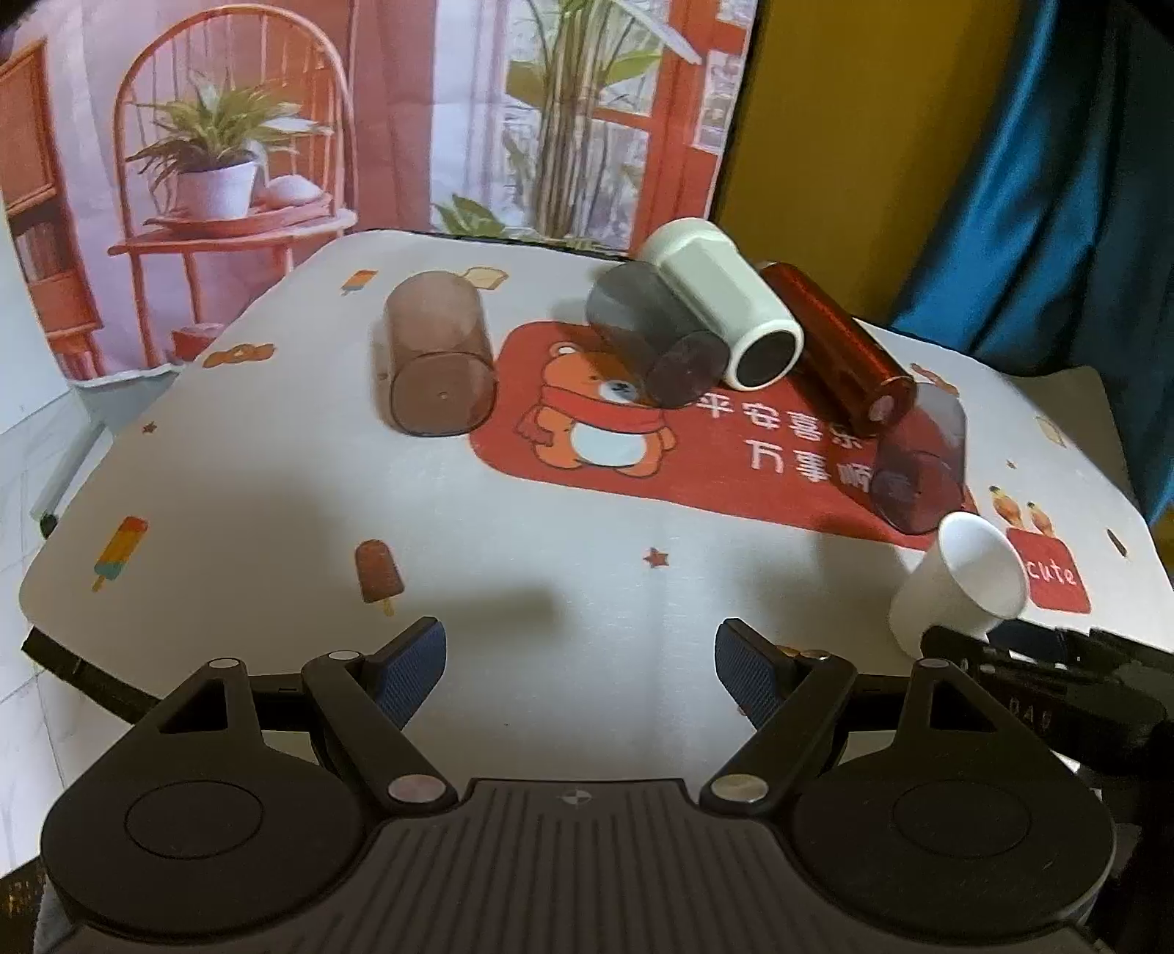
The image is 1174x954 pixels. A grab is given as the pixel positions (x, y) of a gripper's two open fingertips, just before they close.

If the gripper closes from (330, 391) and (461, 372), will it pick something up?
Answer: No

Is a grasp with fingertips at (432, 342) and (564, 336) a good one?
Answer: No

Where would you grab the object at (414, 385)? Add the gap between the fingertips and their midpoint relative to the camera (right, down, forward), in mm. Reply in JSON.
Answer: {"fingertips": [[371, 358], [503, 344]], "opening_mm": 82, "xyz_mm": [-84, -89, 318]}

